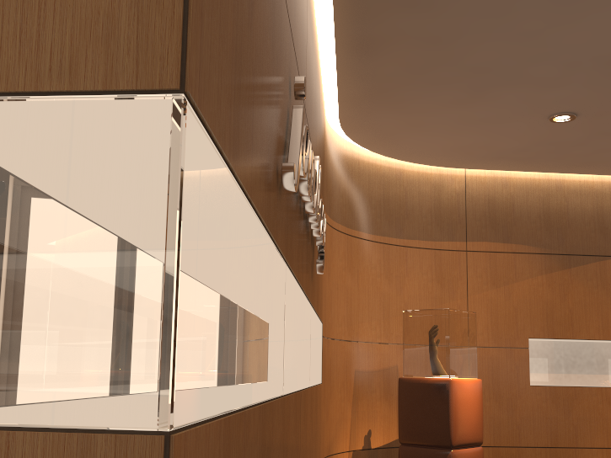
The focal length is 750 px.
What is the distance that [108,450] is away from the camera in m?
0.83

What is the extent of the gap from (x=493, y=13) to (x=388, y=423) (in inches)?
136

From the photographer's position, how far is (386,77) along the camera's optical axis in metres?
4.63

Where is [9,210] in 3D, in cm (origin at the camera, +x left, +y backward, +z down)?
(36, -89, -2)

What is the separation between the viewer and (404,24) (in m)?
3.93

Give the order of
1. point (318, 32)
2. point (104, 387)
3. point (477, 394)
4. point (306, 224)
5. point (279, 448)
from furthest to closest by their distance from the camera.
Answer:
point (477, 394) > point (318, 32) > point (306, 224) > point (279, 448) > point (104, 387)

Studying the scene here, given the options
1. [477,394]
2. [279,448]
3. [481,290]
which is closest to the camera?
[279,448]

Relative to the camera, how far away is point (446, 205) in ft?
21.7

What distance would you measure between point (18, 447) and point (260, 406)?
2.77ft

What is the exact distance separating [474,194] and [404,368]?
1.90 meters

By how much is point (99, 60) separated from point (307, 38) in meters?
2.41

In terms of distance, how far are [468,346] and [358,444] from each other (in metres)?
1.14

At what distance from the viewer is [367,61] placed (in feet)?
14.4

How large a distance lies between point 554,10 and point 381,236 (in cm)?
279

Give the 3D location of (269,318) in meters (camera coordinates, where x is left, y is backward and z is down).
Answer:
(0.09, -1.84, 0.22)

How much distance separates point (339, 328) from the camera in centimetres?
563

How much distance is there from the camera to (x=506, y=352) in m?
6.46

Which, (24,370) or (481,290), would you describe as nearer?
(24,370)

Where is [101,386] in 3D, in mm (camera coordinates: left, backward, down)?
(235, -846, 182)

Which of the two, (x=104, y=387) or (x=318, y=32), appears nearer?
(x=104, y=387)

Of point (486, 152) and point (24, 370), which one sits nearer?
point (24, 370)

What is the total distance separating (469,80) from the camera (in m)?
4.65

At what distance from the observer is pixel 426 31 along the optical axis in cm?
401
